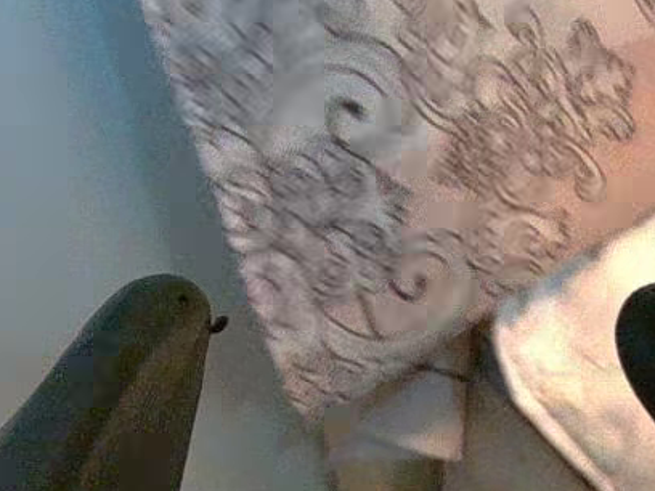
### Report the depth value at point (225,87). Reply in plain English.
Looking through the camera, point (225,87) is about 298 mm away.

### At what distance from the camera does point (302,371) appear? Reply in plain English.
Measured from the camera, point (302,371) is 319 mm away.

### Let me know the depth of point (336,239). Reply in plain English.
Point (336,239) appears at a camera distance of 301 mm.

### camera to the grey-patterned cloth at (378,174) distance pls
Reply in plain English.
The grey-patterned cloth at (378,174) is at a depth of 289 mm.

